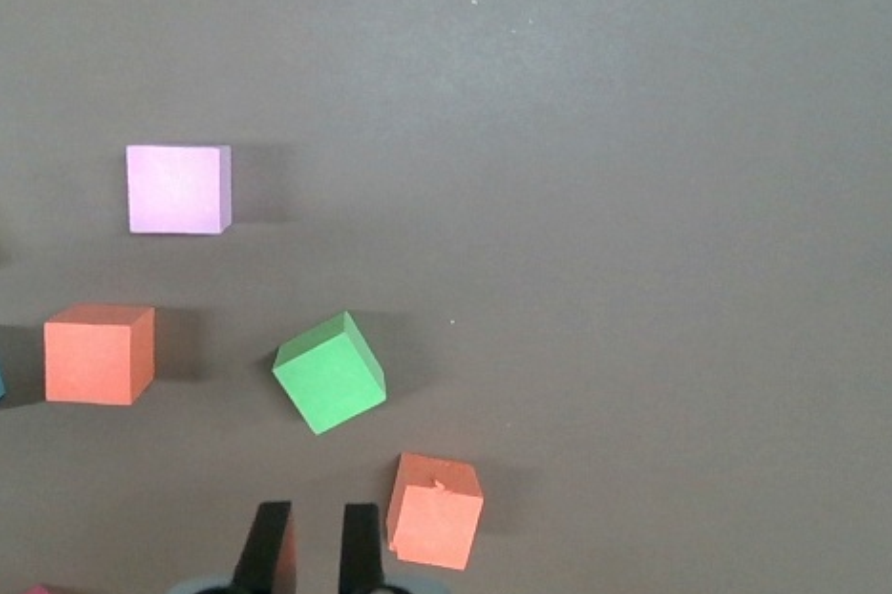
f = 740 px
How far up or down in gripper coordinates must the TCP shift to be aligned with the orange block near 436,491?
14.9 centimeters down
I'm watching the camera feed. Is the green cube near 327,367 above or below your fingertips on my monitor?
above
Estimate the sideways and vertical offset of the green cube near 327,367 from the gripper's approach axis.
1.4 centimeters left and 5.2 centimeters down
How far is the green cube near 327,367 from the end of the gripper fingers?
36.5 centimeters
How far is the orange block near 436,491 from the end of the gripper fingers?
40.4 centimeters
